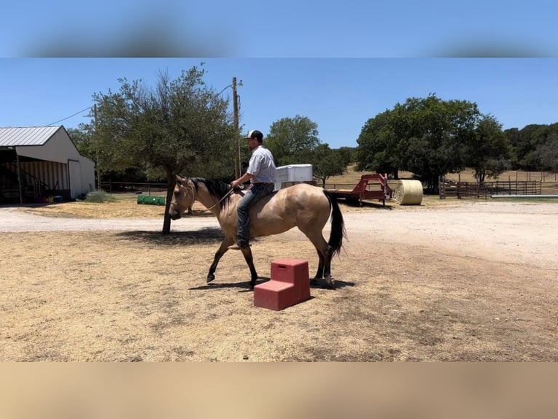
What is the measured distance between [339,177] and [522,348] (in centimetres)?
6507

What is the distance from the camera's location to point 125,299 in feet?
18.8

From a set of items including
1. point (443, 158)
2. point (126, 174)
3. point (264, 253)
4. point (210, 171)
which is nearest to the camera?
point (264, 253)

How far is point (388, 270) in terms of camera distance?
7.56 m

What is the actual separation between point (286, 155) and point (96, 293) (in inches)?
2076

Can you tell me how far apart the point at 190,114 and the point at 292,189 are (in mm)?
7425

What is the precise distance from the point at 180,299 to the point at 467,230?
11311mm

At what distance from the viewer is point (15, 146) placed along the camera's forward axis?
74.3 ft

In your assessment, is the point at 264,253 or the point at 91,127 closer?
the point at 264,253

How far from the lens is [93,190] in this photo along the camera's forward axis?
3236cm

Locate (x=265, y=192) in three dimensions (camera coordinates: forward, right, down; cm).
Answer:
(618, -21, -28)

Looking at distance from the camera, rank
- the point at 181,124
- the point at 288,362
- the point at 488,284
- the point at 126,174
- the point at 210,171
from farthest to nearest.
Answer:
the point at 126,174 > the point at 210,171 > the point at 181,124 > the point at 488,284 > the point at 288,362

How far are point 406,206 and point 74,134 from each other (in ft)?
160

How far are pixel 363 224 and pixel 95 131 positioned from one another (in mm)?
10789

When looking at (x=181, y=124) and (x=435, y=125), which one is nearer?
(x=181, y=124)

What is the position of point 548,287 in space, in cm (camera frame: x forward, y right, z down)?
(629, 449, 129)

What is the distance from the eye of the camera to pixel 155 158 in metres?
12.5

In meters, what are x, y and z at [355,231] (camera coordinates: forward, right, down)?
(13.99, 2.83, 0.80)

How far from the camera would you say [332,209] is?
6290 millimetres

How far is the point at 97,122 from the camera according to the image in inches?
502

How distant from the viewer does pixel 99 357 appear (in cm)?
369

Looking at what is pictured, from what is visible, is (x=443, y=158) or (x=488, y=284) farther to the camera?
(x=443, y=158)

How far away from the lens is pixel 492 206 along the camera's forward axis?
23.9 meters
